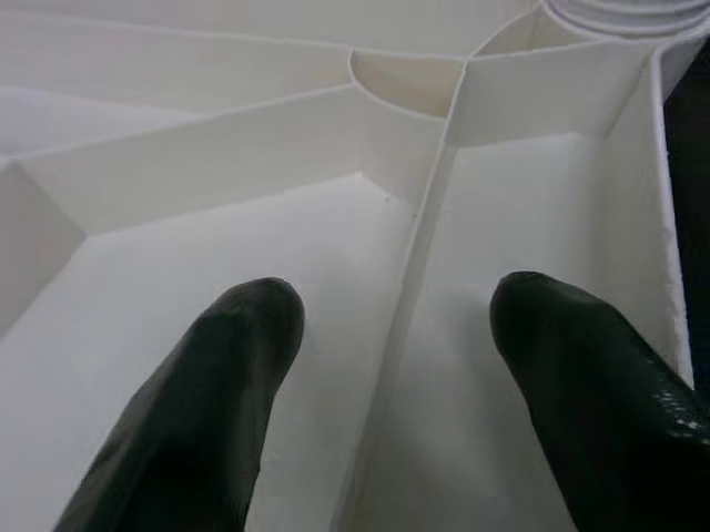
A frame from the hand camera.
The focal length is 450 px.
For this image, determine the depth of the spot at pixel [297, 333]. (Unit: inches) No need to be exact. 4 inches
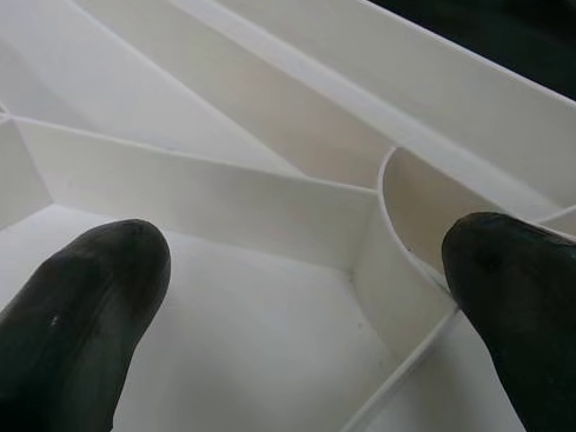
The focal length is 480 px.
For this image, determine the depth of the spot at pixel [125, 274]. (Unit: inches) No need to be exact. 3 inches
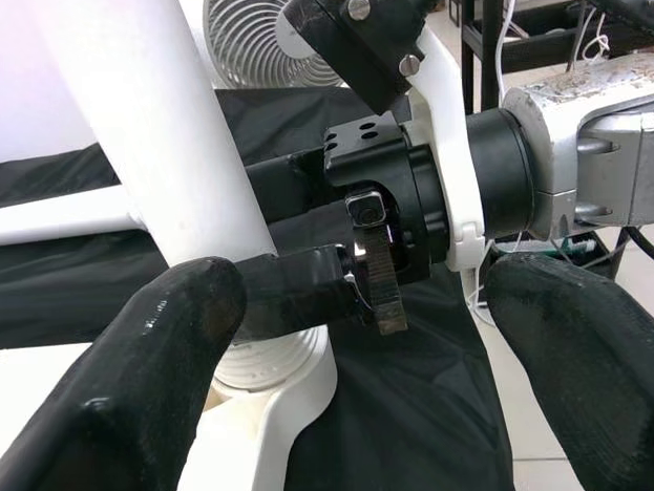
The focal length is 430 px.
For this image, determine the depth of the spot at pixel [379, 186]. (Unit: inches) No need to be exact. 5 inches
